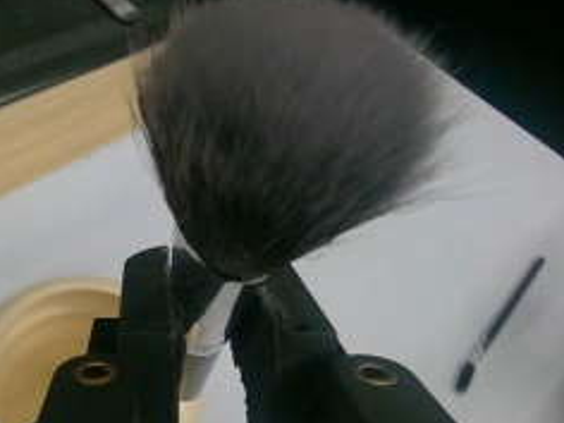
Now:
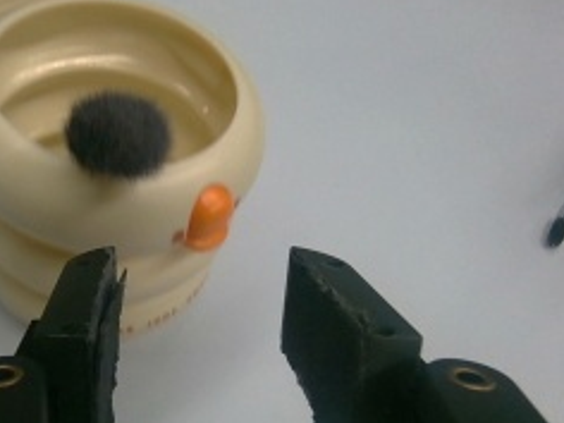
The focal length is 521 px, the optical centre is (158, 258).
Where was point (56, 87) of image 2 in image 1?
[41, 329]
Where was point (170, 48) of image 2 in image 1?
hidden
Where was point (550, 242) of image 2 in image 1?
[460, 386]
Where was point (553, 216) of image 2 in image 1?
[462, 360]
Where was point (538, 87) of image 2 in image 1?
[460, 223]
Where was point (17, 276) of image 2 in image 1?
out of view
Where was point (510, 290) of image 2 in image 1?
out of view
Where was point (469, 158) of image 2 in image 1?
[395, 306]
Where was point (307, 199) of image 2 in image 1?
hidden
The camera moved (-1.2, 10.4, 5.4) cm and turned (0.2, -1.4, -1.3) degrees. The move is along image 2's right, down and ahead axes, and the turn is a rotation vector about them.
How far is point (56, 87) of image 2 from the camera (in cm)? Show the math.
Same point in image 1: (41, 329)
Lens distortion: small
Without the rotation = (41, 329) rotated by (-0.2, 1.4, 1.3) degrees = (53, 328)
Shift in y = 328 - 87 = 241 px
Pixels from centre = 328 - 258 = 70 px
Depth = (focal length * move down - pixels from centre * move ahead) / shift = (521 * 10.4 - 70 * 5.4) / 241 = (5418.4 - 378) / 241 = 5040.4 / 241 = 20.9 cm
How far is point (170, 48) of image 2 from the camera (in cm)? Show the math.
Same point in image 1: hidden, so can't triangulate
Estimated depth: about 19.1 cm
